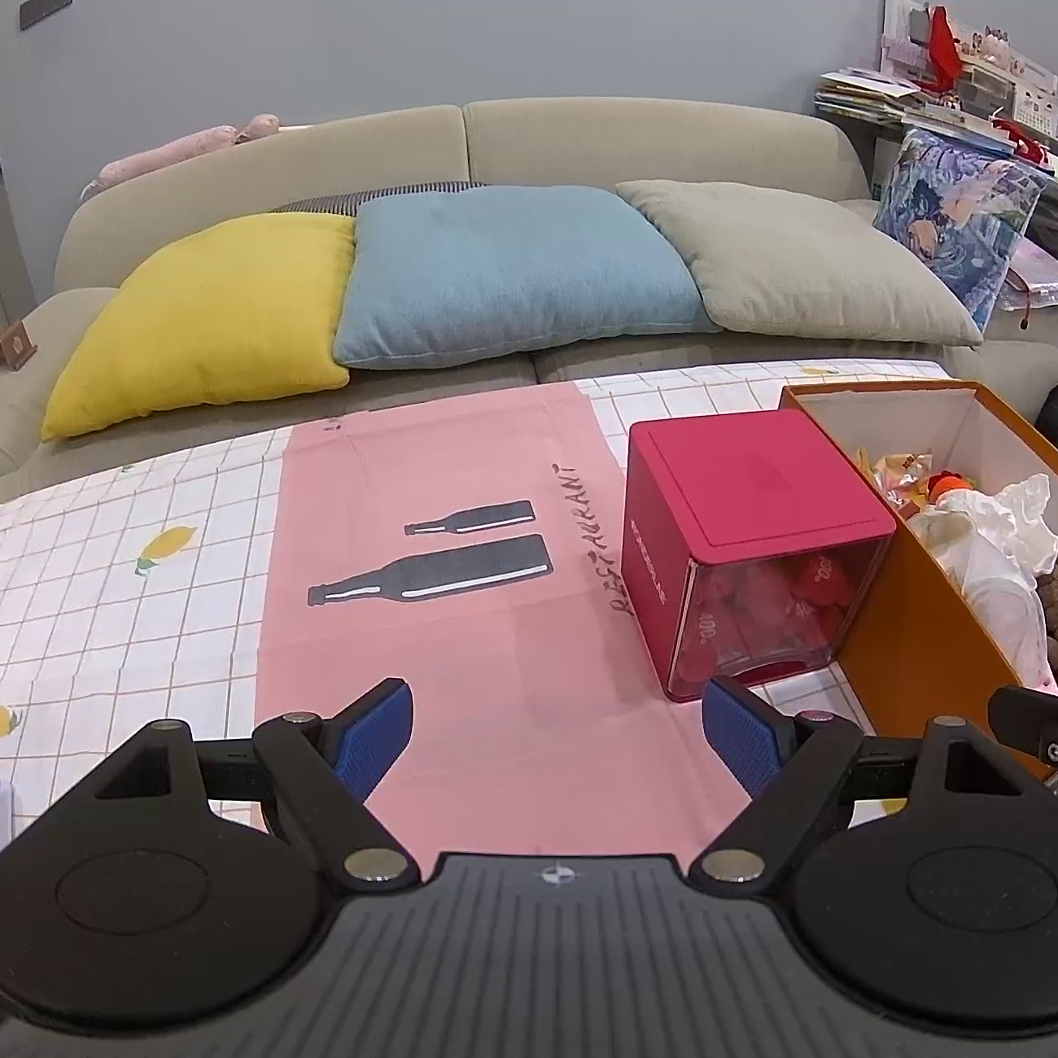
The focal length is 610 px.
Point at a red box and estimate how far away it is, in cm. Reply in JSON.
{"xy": [755, 541], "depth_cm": 27.2}
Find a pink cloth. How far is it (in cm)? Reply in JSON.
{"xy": [547, 740], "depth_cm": 32.7}
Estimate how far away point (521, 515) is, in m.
0.461
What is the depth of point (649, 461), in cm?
31.5
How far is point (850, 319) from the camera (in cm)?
64.2
